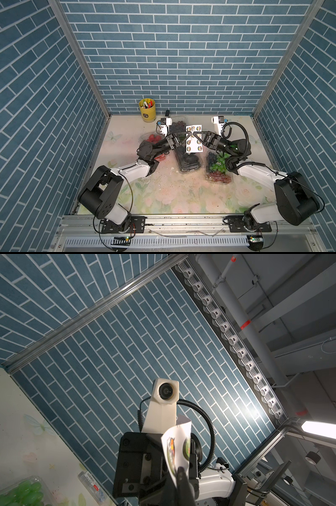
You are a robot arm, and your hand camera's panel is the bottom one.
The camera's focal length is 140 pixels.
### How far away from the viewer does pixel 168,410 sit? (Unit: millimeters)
174 mm

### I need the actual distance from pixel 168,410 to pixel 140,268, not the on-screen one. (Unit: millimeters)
668 mm

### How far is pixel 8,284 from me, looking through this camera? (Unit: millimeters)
401 mm

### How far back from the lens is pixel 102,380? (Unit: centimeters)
62.8 cm

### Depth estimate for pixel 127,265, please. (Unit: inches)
22.9 in

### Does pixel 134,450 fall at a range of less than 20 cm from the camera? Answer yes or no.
yes

